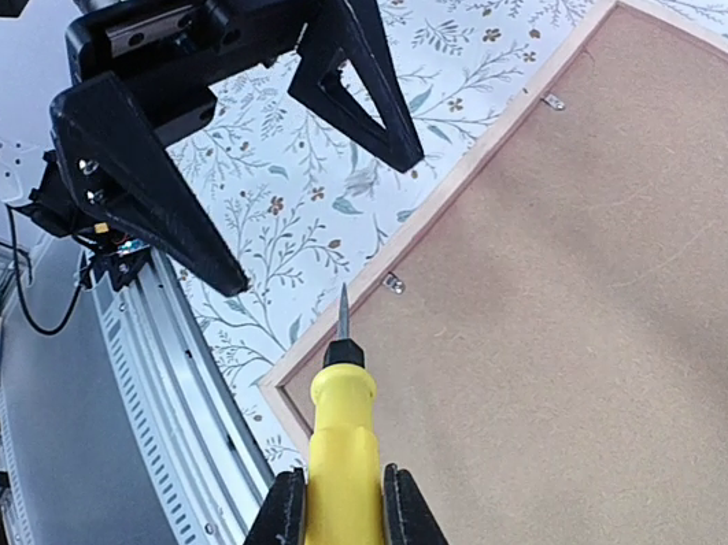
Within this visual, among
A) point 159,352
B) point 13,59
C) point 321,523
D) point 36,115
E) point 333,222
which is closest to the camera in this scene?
point 321,523

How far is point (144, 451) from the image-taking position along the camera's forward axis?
1.359 ft

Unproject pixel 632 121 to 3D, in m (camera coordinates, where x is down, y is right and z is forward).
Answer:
(-0.100, 0.184, 0.271)

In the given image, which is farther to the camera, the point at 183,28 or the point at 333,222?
the point at 333,222

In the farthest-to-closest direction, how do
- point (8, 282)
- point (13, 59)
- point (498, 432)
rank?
point (8, 282)
point (13, 59)
point (498, 432)

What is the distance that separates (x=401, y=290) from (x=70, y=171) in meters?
0.232

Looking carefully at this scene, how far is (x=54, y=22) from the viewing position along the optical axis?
1.610 ft

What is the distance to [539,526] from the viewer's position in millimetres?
233

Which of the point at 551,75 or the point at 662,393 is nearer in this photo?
the point at 662,393

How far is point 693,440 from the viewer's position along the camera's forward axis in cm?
20.5

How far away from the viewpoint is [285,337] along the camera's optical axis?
0.374 meters

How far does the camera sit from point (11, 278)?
741mm

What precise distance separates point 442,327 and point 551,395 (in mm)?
84

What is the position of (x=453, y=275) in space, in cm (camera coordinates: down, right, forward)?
(0.2, 5.9, 30.7)

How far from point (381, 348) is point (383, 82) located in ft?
0.628

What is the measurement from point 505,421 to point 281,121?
0.353 meters

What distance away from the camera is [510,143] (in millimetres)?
312

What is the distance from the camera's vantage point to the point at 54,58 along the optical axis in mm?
526

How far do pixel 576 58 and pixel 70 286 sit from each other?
671mm

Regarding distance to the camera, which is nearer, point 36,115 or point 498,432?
point 498,432

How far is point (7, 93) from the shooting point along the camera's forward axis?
1.679ft

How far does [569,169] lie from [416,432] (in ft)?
0.653

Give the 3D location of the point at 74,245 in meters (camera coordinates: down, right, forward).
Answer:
(-0.037, -0.435, 0.610)
